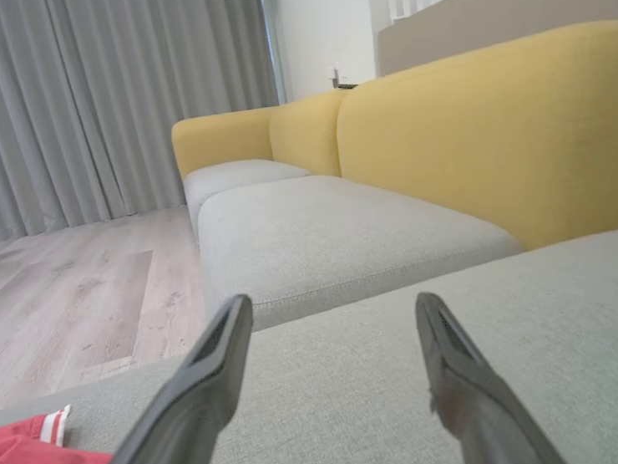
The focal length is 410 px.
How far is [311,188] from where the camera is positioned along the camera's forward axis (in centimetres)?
132.0

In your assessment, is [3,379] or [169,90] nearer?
[3,379]

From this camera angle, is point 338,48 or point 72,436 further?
point 338,48

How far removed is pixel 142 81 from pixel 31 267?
1.713 meters

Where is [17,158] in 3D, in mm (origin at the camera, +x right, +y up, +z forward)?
(-2158, 540, 3160)

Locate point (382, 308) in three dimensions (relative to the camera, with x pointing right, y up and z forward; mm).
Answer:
(79, -82, 424)

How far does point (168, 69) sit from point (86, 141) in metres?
0.840

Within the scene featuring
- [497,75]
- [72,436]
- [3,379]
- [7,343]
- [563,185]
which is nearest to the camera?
[72,436]

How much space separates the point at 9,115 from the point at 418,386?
12.185ft

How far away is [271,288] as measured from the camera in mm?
629

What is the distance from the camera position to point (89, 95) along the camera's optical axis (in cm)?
323.1

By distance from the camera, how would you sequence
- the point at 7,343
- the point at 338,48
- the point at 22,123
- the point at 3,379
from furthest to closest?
the point at 22,123 → the point at 338,48 → the point at 7,343 → the point at 3,379

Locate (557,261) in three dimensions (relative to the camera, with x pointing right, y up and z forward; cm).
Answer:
(30.4, -3.5, 47.9)

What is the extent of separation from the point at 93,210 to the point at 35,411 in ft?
11.028

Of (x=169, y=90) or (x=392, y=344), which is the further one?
(x=169, y=90)

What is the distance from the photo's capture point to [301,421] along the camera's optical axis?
269 millimetres

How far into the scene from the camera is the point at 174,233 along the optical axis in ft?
8.371

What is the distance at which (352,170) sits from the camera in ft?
5.239

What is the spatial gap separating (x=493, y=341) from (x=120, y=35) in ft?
11.933

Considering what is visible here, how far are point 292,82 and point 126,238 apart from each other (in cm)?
160.6

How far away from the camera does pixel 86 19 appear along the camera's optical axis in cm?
314.8

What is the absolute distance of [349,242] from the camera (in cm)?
72.0

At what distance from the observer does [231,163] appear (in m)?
2.636
